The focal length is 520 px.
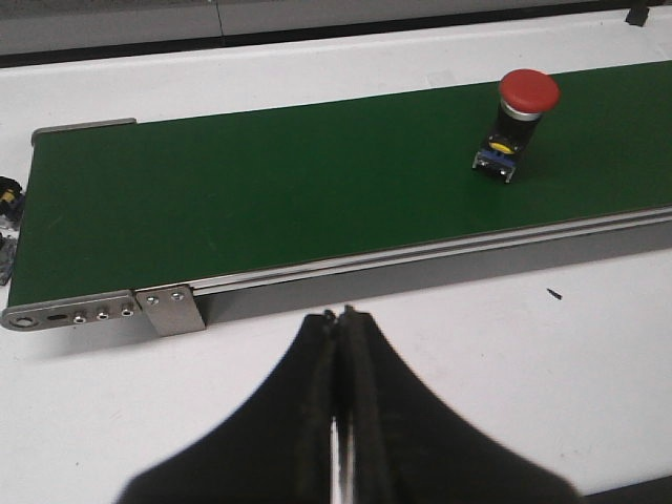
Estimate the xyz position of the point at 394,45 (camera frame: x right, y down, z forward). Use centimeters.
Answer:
(6.5, -20.9, 58.8)

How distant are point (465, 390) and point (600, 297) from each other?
142 millimetres

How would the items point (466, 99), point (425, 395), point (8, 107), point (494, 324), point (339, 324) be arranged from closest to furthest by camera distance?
point (425, 395), point (339, 324), point (494, 324), point (466, 99), point (8, 107)

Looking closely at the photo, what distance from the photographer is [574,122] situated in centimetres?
43.0

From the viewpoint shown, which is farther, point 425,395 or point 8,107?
point 8,107

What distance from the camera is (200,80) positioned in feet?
1.782

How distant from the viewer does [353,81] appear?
21.76 inches

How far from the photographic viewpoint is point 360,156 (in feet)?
1.318

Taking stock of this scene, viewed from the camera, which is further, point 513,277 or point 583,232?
point 513,277

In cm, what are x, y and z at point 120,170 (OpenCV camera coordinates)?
(-16.0, -4.4, 38.5)

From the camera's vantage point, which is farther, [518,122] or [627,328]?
[627,328]

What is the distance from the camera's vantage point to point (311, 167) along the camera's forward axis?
1.292 ft

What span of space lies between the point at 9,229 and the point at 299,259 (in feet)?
0.849

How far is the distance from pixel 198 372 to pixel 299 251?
118 mm

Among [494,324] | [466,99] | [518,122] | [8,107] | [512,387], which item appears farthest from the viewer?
[8,107]

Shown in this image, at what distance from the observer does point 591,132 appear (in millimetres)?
423

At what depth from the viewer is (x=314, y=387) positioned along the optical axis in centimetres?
8.0

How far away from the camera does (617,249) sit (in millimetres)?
448

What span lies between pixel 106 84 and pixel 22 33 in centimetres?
9.1

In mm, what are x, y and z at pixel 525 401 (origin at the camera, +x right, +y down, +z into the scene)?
(135, 122, 373)

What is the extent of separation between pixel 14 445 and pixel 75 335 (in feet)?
0.261

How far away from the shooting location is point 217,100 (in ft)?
1.734

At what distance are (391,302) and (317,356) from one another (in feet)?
1.073
